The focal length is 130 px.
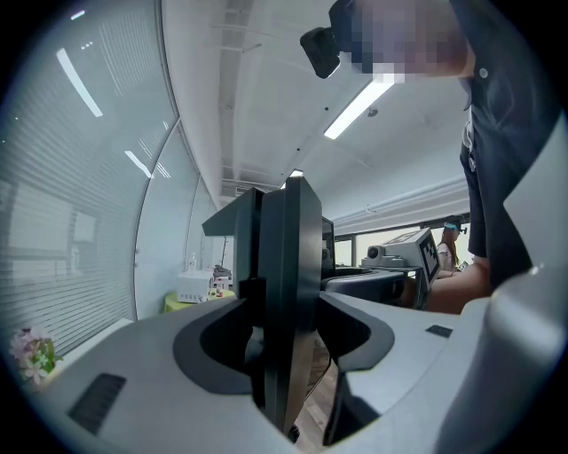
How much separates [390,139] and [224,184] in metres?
4.281

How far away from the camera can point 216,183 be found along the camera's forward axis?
2903mm

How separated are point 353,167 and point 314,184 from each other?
1.218m

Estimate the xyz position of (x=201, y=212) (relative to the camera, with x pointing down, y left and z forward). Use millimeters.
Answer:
(-277, 1488, 2193)

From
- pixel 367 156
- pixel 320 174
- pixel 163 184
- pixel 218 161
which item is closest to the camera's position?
pixel 163 184

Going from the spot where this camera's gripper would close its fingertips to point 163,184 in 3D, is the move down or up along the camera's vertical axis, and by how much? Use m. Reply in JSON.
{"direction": "up", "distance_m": 0.432}

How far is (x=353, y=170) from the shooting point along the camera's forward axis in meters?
2.843

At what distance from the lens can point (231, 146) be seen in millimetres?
2601

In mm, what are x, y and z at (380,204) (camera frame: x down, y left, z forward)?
(-370, -1521, 1843)

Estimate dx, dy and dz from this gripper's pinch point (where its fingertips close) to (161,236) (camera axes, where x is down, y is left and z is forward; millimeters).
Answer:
(26, 1130, 856)

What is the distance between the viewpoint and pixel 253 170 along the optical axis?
3.441 metres

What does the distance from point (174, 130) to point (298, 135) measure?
2.094 meters

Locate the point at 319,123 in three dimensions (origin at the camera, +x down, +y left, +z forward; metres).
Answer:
(-1.813, -0.605, 1.946)

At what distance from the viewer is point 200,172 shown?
69.23 inches

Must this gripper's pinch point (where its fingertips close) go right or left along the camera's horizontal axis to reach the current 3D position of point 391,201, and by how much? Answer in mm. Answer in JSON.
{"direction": "right", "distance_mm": 1591}

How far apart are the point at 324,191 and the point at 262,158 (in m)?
1.914

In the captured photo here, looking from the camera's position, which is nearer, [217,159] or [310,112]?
[310,112]

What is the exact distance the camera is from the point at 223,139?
2.390 meters

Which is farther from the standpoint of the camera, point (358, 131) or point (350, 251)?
point (350, 251)

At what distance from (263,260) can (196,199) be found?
88.82 inches

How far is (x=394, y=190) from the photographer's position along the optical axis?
211.9 cm

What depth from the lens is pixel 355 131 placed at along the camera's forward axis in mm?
1860

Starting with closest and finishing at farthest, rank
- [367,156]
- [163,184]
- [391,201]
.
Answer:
[163,184] → [391,201] → [367,156]

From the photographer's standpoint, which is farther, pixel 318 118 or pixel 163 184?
pixel 318 118

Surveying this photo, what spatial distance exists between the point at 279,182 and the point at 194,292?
3588 millimetres

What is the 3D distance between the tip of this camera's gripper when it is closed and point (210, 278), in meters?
1.584

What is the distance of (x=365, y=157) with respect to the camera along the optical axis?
2.376 meters
